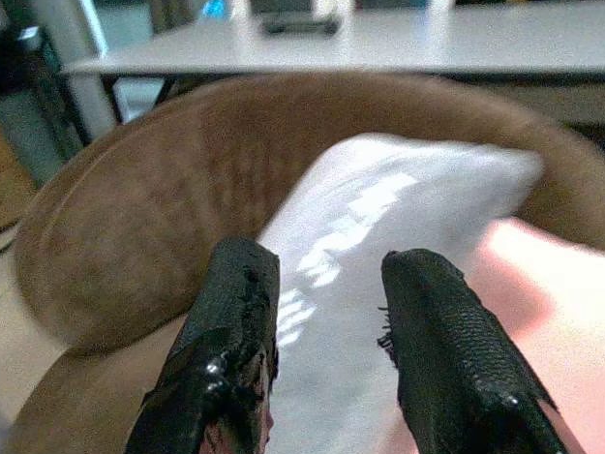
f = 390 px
From the surface at (417, 32) to the surface at (66, 211) it is 81.2 cm.
Comparing the surface at (163, 70) and the surface at (392, 281), the smaller distance from the camera belongs to the surface at (392, 281).
As far as I can tell, the surface at (130, 183) is 60.1 cm from the camera.
Comparing the surface at (66, 211) and the surface at (417, 32), the more distant object is the surface at (417, 32).
Of the surface at (424, 35) and the surface at (120, 158), the shallower in depth is the surface at (120, 158).
In the real scene, the surface at (163, 70) and the surface at (392, 281) are separated by 90.1 cm, point to point.
